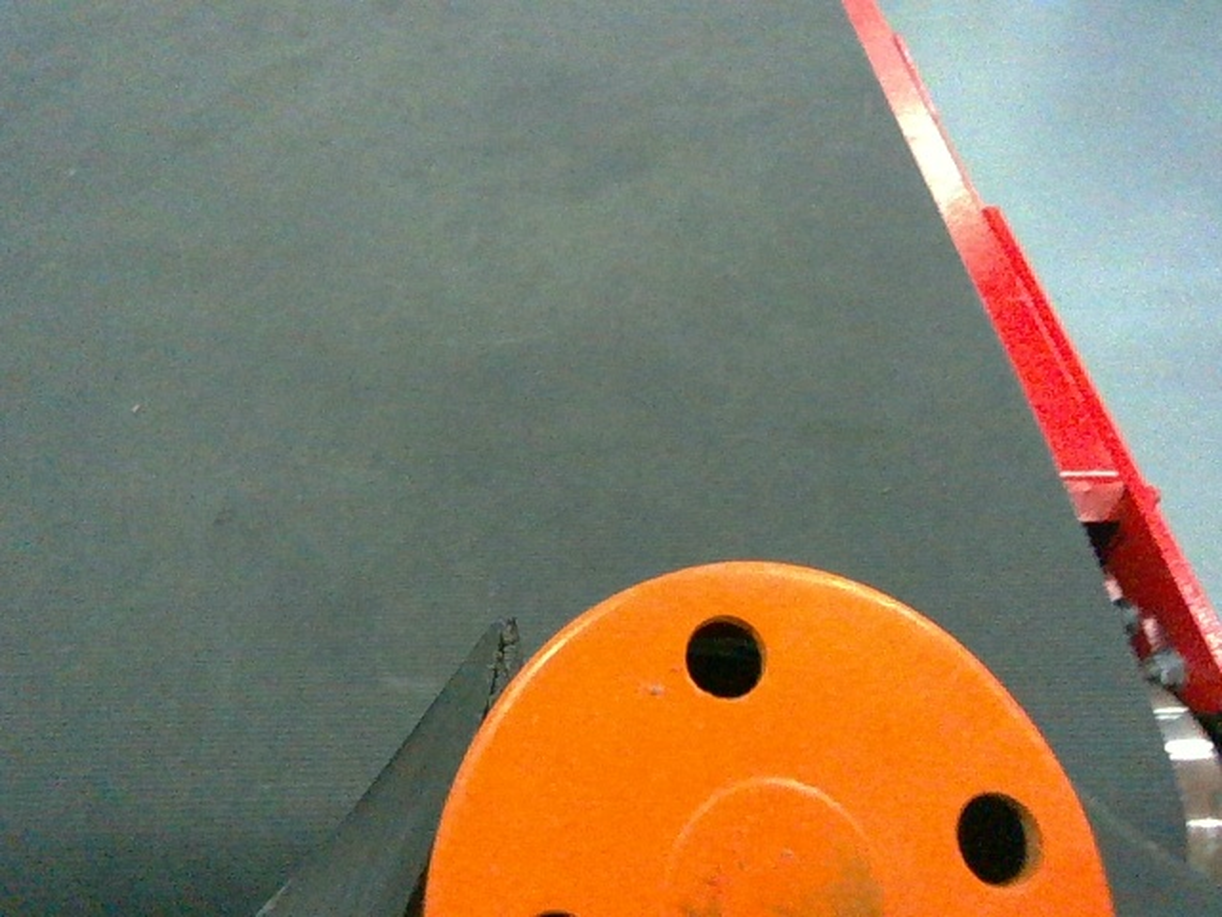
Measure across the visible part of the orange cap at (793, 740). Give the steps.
Physical span ≈ 4.7 cm
Edge pixels: (474, 740), (1043, 740)
Span in the image = 1043 - 474 = 569 px
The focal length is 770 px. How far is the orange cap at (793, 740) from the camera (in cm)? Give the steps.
Distance = focal length × physical span / span in the image = 770 × 4.7 / 569 = 6.4 cm
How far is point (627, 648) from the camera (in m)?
0.065
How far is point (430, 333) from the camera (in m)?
0.426
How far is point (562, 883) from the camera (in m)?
0.061
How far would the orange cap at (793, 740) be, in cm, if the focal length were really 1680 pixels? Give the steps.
Distance = focal length × physical span / span in the image = 1680 × 4.7 / 569 = 13.9 cm
